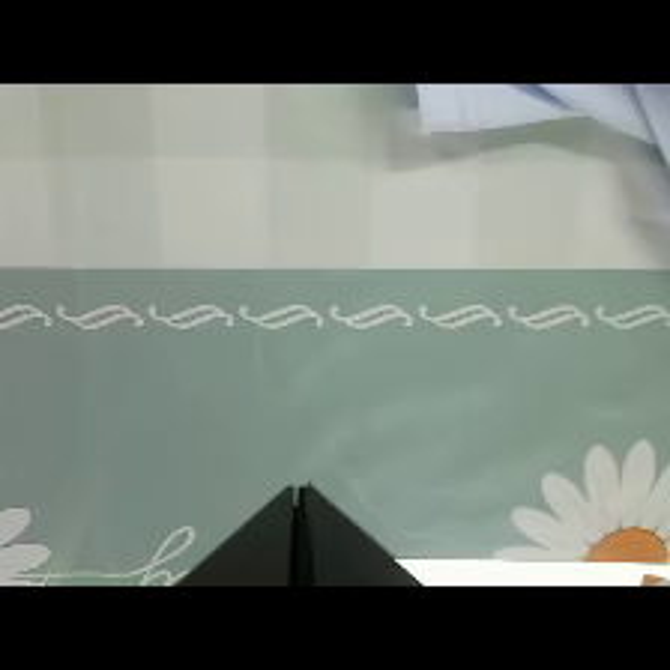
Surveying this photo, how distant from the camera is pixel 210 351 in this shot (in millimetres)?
283

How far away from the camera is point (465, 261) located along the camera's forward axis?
0.276 m

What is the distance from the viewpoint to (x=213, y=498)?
305 millimetres

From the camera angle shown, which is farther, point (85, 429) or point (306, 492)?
point (85, 429)

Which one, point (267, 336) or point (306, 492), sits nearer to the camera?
point (306, 492)

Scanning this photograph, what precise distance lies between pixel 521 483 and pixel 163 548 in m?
0.165

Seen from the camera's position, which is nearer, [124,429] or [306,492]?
[306,492]

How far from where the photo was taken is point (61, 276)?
270mm

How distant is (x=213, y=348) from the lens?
0.282m

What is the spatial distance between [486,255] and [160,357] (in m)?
0.139

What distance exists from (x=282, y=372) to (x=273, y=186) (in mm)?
75

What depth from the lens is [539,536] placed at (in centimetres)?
31.9

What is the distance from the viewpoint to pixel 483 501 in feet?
1.024

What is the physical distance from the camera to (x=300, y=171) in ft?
0.858

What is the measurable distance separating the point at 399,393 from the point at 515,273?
6.8 cm

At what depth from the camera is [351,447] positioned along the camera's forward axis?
300 mm

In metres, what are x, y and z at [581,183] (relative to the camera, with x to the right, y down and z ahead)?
(0.113, -0.074, 0.268)

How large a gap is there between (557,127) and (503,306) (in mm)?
71

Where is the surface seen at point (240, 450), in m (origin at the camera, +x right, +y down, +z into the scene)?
(-0.022, 0.034, 0.298)

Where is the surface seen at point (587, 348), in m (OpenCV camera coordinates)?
(0.126, -0.010, 0.291)

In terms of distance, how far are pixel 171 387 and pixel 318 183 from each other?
102mm
